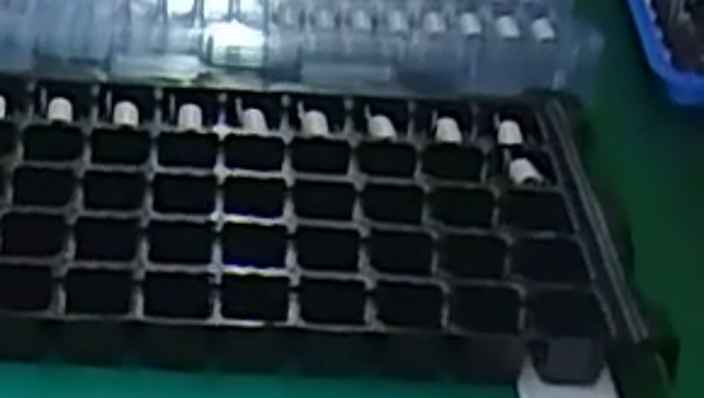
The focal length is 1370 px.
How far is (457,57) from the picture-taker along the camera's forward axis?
718mm

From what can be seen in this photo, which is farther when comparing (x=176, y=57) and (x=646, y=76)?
(x=646, y=76)

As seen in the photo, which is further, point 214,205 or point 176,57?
point 176,57

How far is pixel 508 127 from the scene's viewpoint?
2.234 feet

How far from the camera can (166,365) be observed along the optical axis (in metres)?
0.56

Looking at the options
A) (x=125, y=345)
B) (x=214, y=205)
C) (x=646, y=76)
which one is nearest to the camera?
(x=125, y=345)

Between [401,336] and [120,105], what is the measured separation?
20.7 cm

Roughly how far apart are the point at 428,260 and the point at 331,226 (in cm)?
4.7

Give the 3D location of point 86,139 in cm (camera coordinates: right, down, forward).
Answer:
(-12.8, -2.9, 65.1)

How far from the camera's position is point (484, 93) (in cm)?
70.6

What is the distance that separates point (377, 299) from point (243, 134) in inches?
5.25

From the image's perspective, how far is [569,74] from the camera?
73.6 cm

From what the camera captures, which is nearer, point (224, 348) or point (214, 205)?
point (224, 348)

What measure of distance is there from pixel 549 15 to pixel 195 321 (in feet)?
1.00

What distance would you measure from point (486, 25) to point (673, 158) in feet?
0.42

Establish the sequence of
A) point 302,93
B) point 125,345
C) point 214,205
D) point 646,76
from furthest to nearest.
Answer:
point 646,76
point 302,93
point 214,205
point 125,345

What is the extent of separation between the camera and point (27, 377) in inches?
21.62

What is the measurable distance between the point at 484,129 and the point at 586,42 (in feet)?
0.33

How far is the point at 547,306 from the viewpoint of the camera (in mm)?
569

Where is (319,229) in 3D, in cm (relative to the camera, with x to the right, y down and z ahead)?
(-1.5, 1.4, 61.5)

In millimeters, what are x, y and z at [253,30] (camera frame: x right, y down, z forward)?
(-52, -90, 731)

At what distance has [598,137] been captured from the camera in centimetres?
68.2

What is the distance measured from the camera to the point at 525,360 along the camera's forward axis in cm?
56.1
